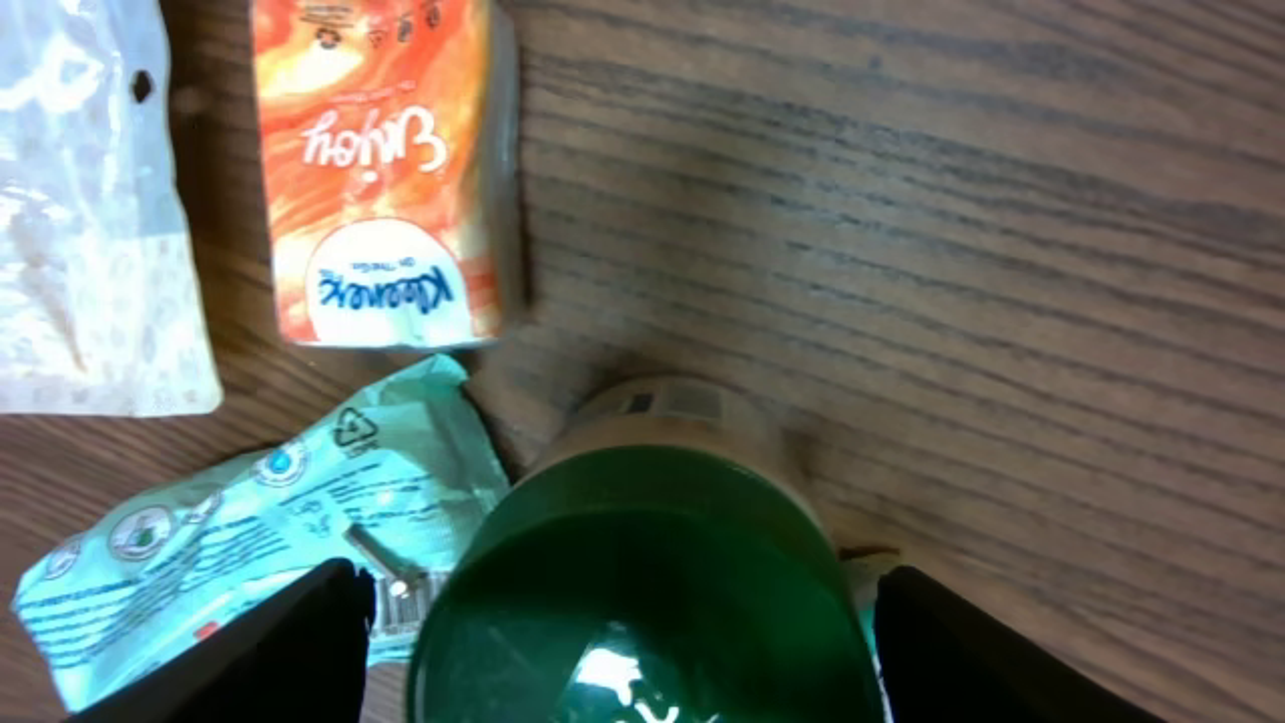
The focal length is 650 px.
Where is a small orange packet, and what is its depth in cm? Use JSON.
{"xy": [386, 73], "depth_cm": 13.2}
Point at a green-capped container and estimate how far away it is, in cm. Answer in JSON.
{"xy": [645, 605], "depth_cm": 7.9}
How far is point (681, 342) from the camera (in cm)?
16.4
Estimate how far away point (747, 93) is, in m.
0.153
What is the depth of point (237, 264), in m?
0.172
